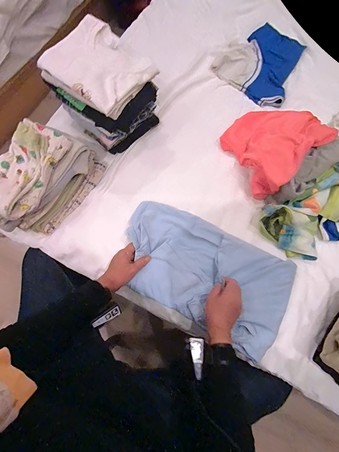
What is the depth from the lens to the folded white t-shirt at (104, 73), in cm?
56.5
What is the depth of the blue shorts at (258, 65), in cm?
82.3
